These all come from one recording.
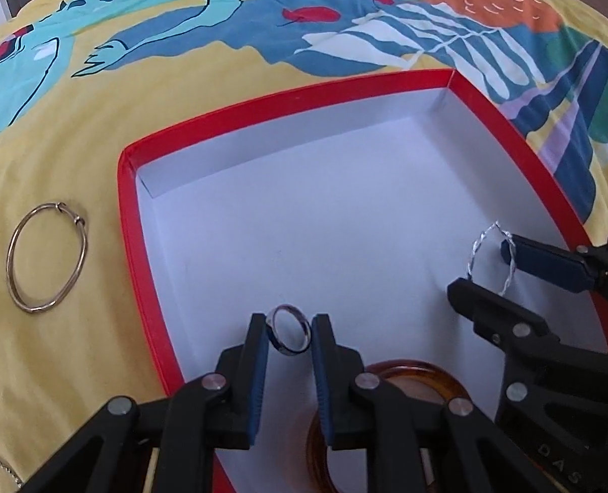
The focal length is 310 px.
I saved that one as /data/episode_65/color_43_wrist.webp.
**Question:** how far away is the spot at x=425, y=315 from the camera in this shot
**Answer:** Approximately 13.2 centimeters

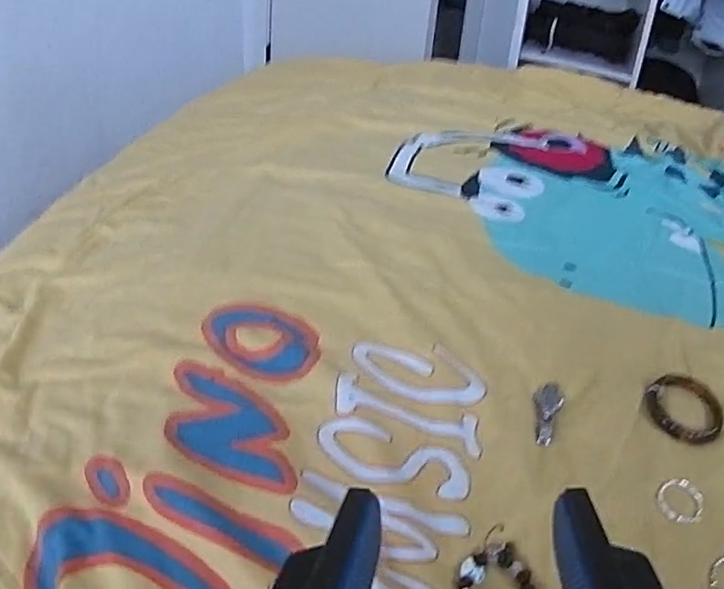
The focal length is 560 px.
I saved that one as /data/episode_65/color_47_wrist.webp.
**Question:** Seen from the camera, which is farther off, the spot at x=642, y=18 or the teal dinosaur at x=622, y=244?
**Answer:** The spot at x=642, y=18

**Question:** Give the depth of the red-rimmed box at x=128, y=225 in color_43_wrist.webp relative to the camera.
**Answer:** Approximately 10.0 centimeters

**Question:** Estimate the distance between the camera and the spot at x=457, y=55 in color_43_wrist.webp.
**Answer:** Approximately 24.5 centimeters

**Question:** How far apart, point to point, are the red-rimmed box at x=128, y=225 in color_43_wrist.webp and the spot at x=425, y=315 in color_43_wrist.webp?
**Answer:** Approximately 13.0 centimeters

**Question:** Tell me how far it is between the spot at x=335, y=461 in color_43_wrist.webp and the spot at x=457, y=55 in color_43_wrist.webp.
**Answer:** Approximately 34.8 centimeters

